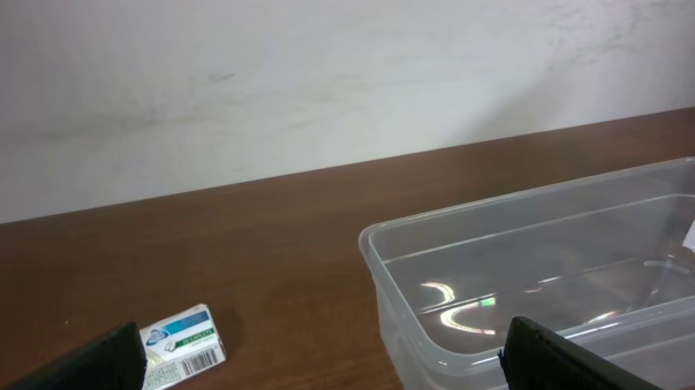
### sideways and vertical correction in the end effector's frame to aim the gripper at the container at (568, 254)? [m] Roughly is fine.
You'd move 0.22 m right and 0.11 m down.

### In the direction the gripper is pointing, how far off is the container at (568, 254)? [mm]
Still 213 mm.

